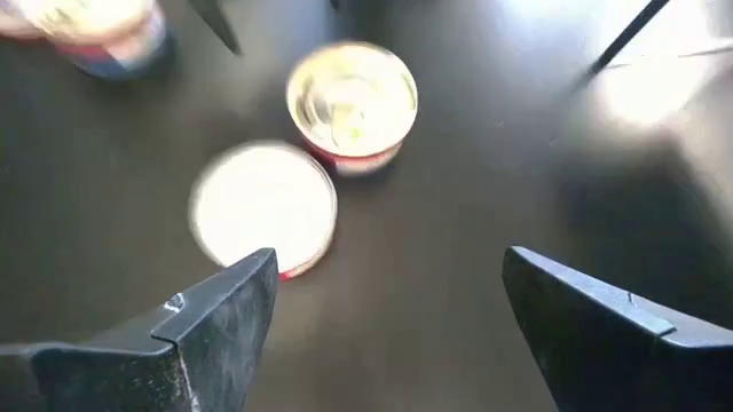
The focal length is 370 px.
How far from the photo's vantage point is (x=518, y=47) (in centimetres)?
34.0

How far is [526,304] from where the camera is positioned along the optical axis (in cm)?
9.5

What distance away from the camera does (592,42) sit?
349 millimetres

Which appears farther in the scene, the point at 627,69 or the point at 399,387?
the point at 627,69

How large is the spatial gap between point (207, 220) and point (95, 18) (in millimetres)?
177

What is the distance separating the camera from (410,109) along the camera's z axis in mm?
250

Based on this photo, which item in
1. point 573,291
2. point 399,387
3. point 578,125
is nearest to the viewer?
point 573,291

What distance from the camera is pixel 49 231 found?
249mm

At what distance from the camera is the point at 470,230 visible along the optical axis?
0.889 ft

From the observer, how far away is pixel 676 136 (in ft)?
1.040

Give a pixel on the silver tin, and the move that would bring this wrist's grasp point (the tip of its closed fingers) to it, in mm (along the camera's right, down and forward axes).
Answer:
(263, 206), offset (-74, -18, 122)

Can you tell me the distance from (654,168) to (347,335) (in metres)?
0.282

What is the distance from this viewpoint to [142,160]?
27.2 cm

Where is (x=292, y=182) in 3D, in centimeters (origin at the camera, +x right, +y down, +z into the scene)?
(-4.7, -1.5, 23.9)

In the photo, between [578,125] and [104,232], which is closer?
[104,232]

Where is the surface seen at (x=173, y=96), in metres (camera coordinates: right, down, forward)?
(-0.153, -0.087, 0.294)

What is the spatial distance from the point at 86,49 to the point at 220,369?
30.0 centimetres

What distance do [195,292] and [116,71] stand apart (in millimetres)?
294
